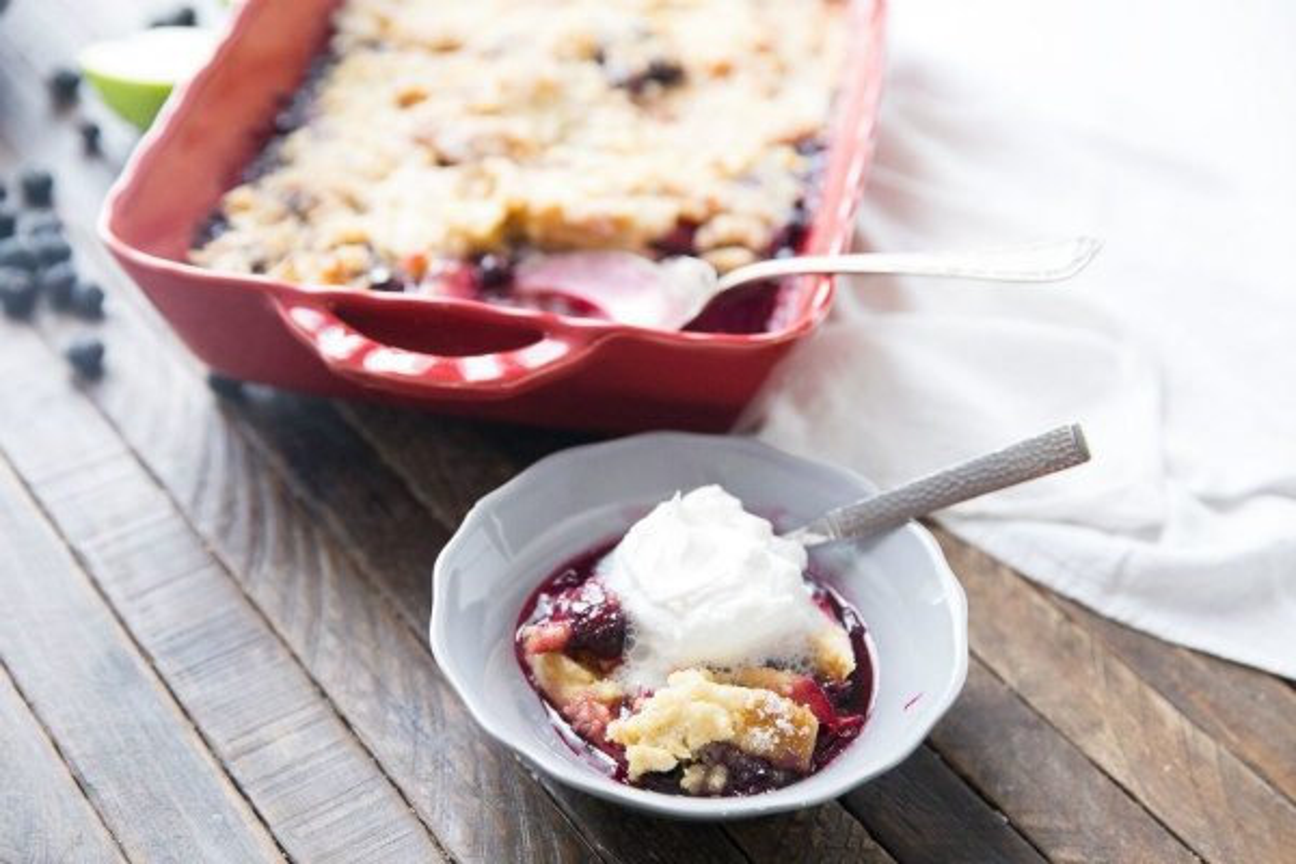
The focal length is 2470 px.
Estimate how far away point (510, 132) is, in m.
0.942
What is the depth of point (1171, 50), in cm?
108.5
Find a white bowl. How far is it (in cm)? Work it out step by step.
Position in the image: (605, 510)
Edge pixels: (437, 567), (964, 636)
Span in pixels = √((964 − 437)² + (636 − 567)²) = 531 px
Actual span ≈ 17.3 cm
Distance = focal length × actual span / span in pixels = 2470 × 17.3 / 531 = 80.5 cm
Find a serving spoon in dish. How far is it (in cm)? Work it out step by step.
Position in the image: (700, 281)
Edge pixels: (515, 290), (1098, 247)
Span in pixels = √((1098 − 515)² + (290 − 247)²) = 585 px
Actual span ≈ 20.9 cm
Distance = focal length × actual span / span in pixels = 2470 × 20.9 / 585 = 88.2 cm
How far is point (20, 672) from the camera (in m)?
0.820
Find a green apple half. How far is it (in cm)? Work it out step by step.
Position in the image: (145, 68)
Edge pixels: (96, 89), (214, 37)
Span in pixels = √((214 − 96)² + (89 − 37)²) = 129 px
Actual span ≈ 5.3 cm
Distance = focal length × actual span / span in pixels = 2470 × 5.3 / 129 = 101.5 cm
